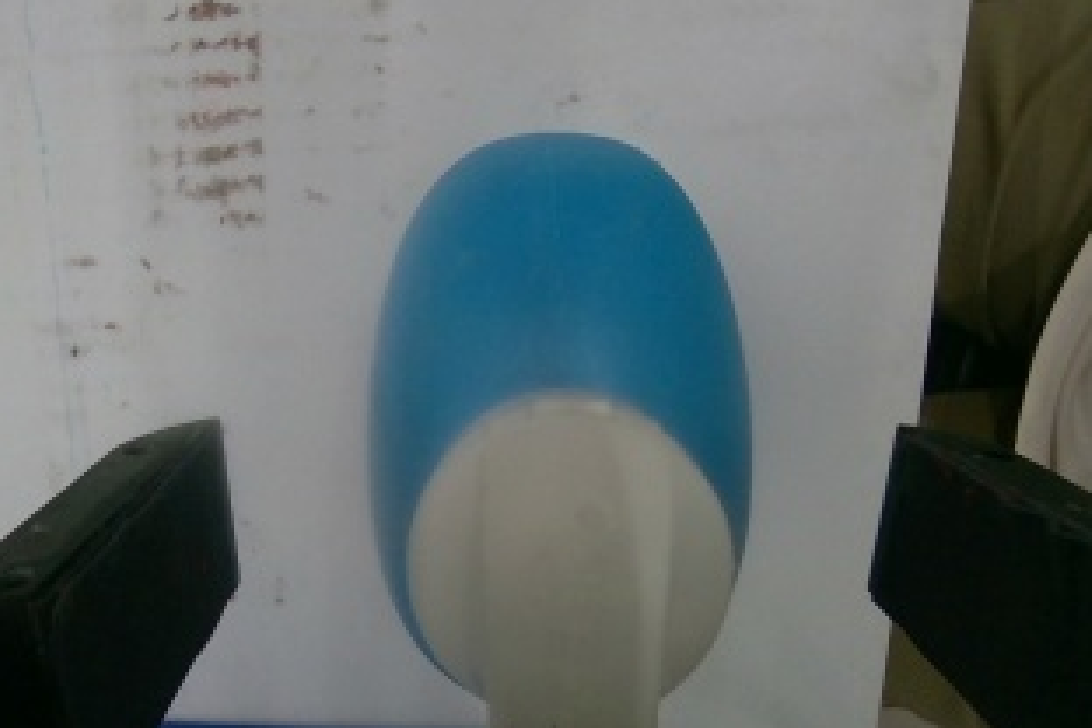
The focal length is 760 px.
the white cap located at (572, 544) real width: 32 mm
the white cap located at (572, 544) z distance from camera: 68 mm
